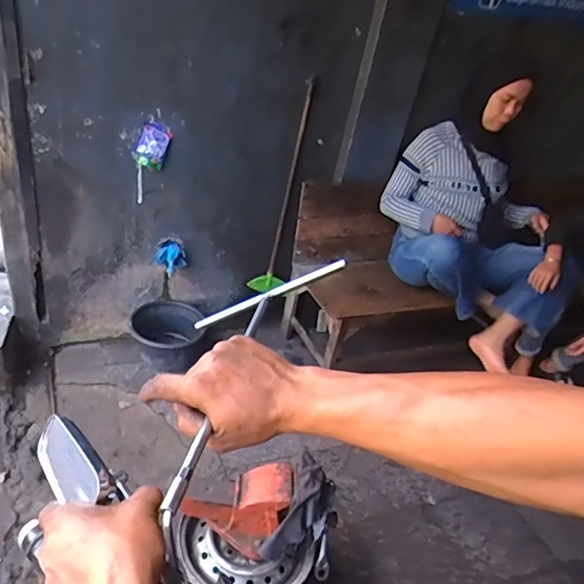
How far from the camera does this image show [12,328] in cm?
179.9

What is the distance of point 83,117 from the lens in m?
1.597

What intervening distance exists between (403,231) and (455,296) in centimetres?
33.6

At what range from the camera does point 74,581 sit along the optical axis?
317mm

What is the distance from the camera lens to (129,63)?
1571mm

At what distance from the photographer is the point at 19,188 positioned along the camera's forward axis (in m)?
1.608

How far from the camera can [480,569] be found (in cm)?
146.0

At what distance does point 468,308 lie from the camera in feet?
6.067

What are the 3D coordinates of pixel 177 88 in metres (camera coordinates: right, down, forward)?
(-0.354, -0.621, 1.652)

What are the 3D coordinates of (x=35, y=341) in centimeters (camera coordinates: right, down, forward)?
(-94.7, 18.3, 185.0)

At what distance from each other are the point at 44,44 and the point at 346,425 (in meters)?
1.513

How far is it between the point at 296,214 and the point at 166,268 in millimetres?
514

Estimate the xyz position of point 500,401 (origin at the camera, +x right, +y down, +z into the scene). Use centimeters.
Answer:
(13.7, 7.4, 35.9)

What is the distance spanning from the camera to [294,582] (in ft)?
3.991

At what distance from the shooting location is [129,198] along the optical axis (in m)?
1.771

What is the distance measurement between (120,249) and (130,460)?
737mm

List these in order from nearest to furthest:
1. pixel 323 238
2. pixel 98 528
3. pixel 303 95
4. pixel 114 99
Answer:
pixel 98 528 < pixel 114 99 < pixel 303 95 < pixel 323 238

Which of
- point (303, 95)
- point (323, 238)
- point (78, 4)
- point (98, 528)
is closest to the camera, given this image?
point (98, 528)

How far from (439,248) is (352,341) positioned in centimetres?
42.1

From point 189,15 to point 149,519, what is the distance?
1558 millimetres

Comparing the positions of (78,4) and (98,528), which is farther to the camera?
(78,4)

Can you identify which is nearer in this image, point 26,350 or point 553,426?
point 553,426

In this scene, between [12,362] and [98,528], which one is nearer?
[98,528]
